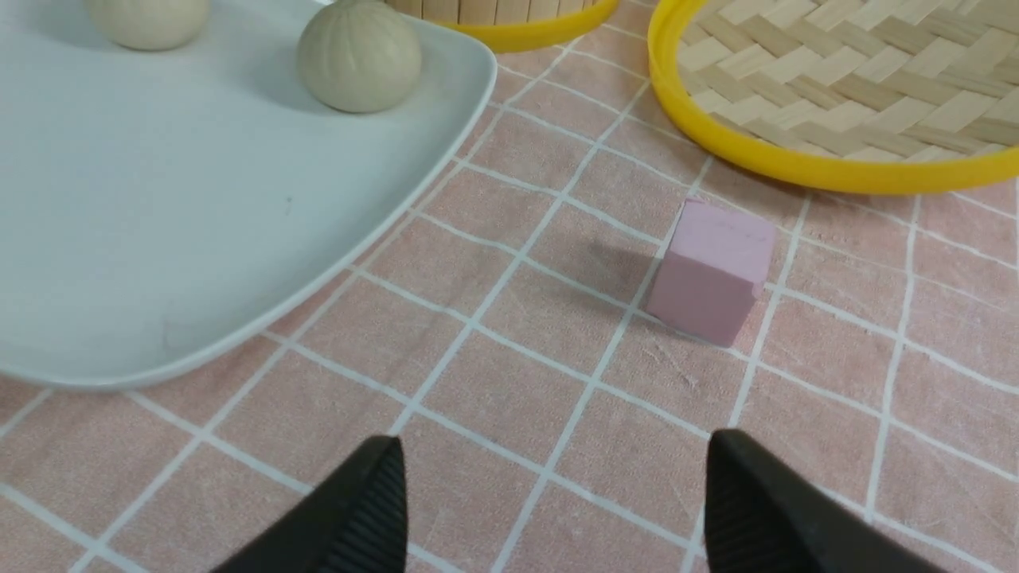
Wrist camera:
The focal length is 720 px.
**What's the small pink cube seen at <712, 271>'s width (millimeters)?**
35 mm

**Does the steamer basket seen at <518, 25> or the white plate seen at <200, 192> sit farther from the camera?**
the steamer basket

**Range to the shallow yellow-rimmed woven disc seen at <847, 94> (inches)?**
14.6 in

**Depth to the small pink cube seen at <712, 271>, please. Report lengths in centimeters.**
24.8 cm

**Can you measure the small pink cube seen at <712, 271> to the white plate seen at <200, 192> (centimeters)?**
19.4 cm

